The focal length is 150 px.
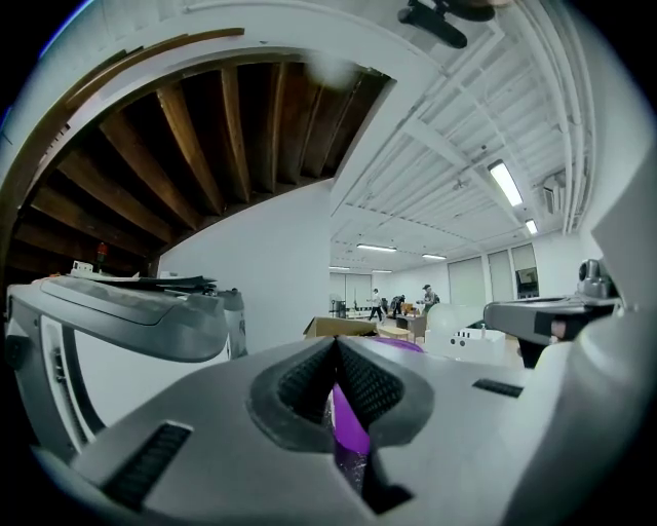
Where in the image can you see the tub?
[349,421]

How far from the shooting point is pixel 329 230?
1787 mm

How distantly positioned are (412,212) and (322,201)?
1.91 meters

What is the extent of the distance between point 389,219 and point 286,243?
7.208 feet

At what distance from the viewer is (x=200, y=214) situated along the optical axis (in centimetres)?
114.7

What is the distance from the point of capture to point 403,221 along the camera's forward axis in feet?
9.67

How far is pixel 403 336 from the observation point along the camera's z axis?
3.40m

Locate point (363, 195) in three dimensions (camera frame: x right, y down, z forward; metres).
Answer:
(0.502, -1.040, 2.296)

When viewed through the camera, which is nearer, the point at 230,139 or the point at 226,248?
the point at 230,139

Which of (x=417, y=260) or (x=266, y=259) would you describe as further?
(x=417, y=260)

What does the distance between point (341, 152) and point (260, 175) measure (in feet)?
2.87

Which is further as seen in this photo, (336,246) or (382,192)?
(336,246)

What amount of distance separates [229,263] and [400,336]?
3813mm

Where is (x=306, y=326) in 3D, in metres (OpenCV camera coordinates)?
(-0.273, 0.693, 1.583)

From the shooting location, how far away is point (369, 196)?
2325 mm

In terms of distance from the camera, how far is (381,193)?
2.23 m

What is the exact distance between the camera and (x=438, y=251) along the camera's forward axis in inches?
181.57

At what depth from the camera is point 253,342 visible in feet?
4.28
